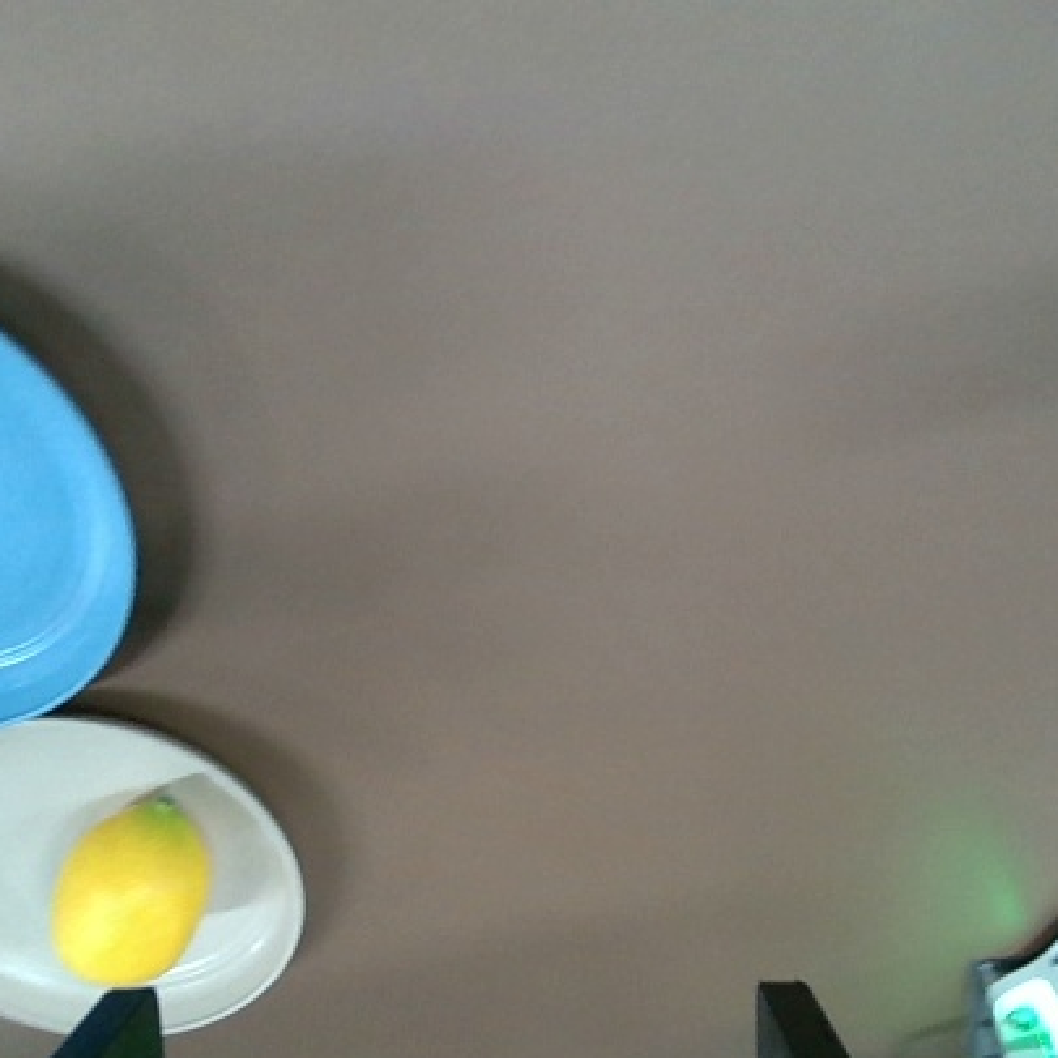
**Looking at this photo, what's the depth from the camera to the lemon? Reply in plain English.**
17.0 inches.

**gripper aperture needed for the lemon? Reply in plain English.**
2.5 inches

